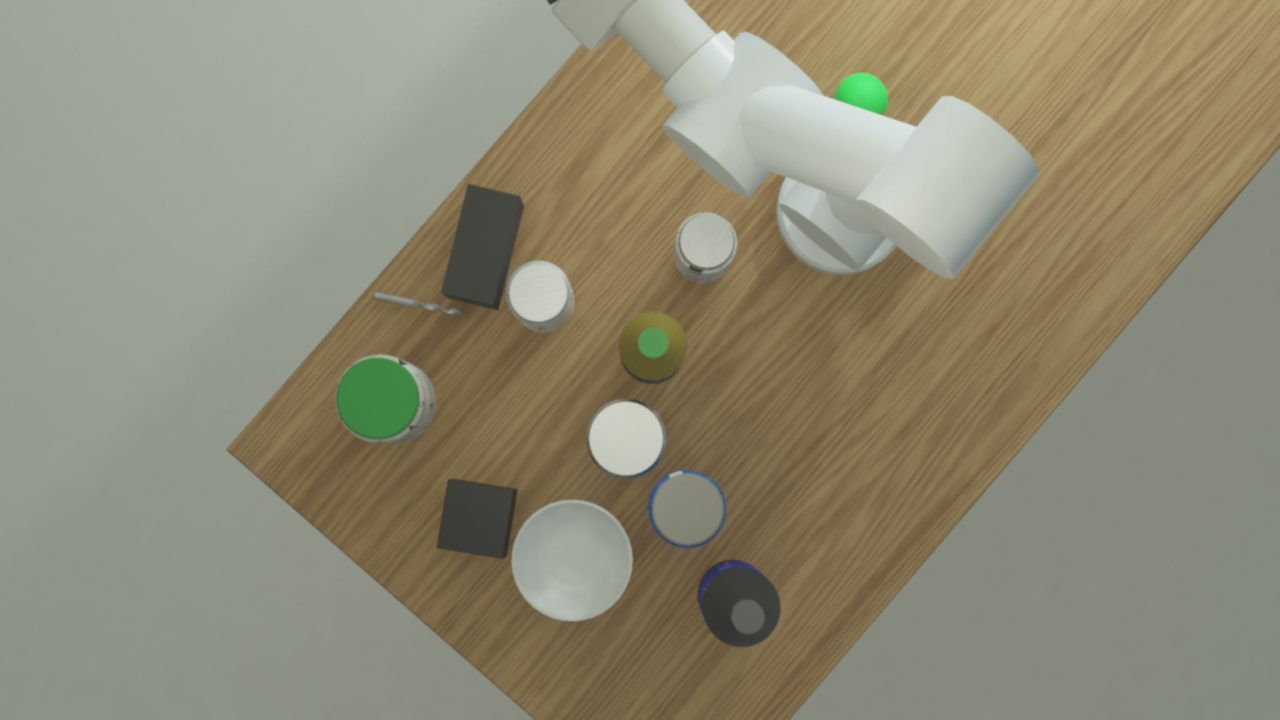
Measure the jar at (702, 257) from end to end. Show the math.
True size ≈ 7.4 cm
Endpoints: (696, 281), (713, 214)
Size in the image = √((713 − 696)² + (281 − 214)²) = 69 px
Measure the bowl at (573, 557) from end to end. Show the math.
True size ≈ 12.6 cm
Endpoints: (529, 602), (614, 517)
Size in the image = √((614 − 529)² + (602 − 517)²) = 120 px
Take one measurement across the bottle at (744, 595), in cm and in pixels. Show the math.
True size ≈ 7.3 cm
Endpoints: (710, 630), (764, 576)
Size in the image = √((764 − 710)² + (630 − 576)²) = 76 px
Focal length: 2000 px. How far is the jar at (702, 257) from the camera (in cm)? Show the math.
Depth = focal length × true size ÷ size in the image = 2000 × 7.4 ÷ 69 = 214.5 cm
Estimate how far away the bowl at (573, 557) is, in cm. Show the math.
Depth = focal length × true size ÷ size in the image = 2000 × 12.6 ÷ 120 = 210.0 cm
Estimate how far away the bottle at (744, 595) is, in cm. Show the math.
Depth = focal length × true size ÷ size in the image = 2000 × 7.3 ÷ 76 = 192.1 cm
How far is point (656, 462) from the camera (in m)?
2.105
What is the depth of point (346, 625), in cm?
274.8
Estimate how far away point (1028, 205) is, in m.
2.151
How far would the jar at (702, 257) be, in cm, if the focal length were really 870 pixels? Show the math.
Depth = focal length × true size ÷ size in the image = 870 × 7.4 ÷ 69 = 93.3 cm
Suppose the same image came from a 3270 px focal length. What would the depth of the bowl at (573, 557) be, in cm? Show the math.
Depth = focal length × true size ÷ size in the image = 3270 × 12.6 ÷ 120 = 343.4 cm
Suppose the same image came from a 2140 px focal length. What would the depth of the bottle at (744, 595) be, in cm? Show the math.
Depth = focal length × true size ÷ size in the image = 2140 × 7.3 ÷ 76 = 205.6 cm
